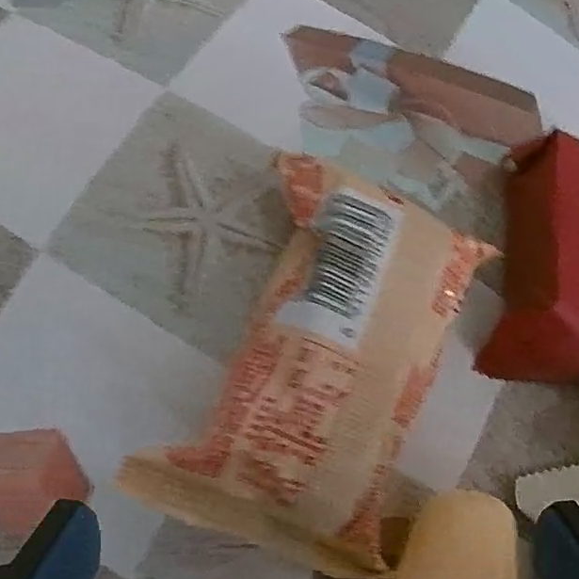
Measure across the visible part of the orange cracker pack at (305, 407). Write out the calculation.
Real size: about 8.6 cm
Edges: (246, 539), (399, 198)
Size in pixels = sqrt((399 - 246)^2 + (539 - 198)^2) = 374 px
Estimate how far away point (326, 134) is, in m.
0.168
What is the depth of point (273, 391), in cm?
11.5
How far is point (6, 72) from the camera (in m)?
0.149
